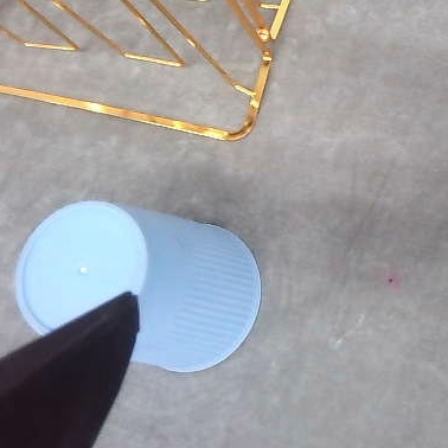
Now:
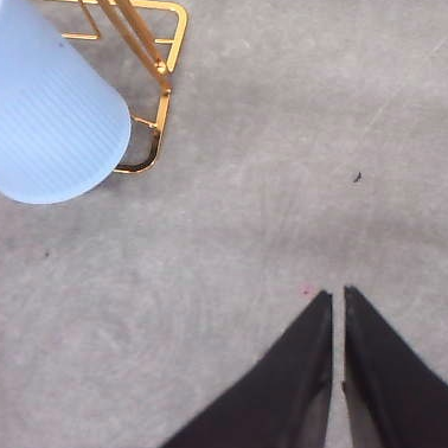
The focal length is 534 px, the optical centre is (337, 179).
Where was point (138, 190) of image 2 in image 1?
[232, 156]
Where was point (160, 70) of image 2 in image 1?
[263, 37]
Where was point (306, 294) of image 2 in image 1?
[391, 282]
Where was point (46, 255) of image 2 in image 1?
hidden
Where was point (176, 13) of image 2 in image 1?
out of view
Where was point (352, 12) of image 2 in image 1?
out of view
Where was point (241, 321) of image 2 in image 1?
[321, 301]
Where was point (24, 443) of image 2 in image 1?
hidden
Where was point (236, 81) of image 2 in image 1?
[338, 49]
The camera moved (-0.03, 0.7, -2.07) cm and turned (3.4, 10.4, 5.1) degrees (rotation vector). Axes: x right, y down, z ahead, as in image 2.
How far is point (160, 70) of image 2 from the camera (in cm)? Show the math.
Same point in image 1: (263, 37)
Lens distortion: small
Without the rotation = (263, 37) rotated by (-3.4, -10.4, -5.1) degrees = (151, 77)
Shift in x = 151 - 160 = -9 px, too small to triangulate
Depth by eye ≈ 34.3 cm
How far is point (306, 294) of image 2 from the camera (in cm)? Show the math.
Same point in image 1: (391, 282)
Lens distortion: small
Without the rotation = (391, 282) rotated by (-3.4, -10.4, -5.1) degrees = (304, 314)
Shift in y = 314 - 294 = 20 px
Pixels from centre = 314 - 179 = 135 px
Depth = (focal length * move down - pixels from centre * move ahead) / shift = (534 * 0.7 - 135 * (-2.07)) / 20 = (373.8 - (-279.45)) / 20 = 653.25 / 20 = 32.7 cm
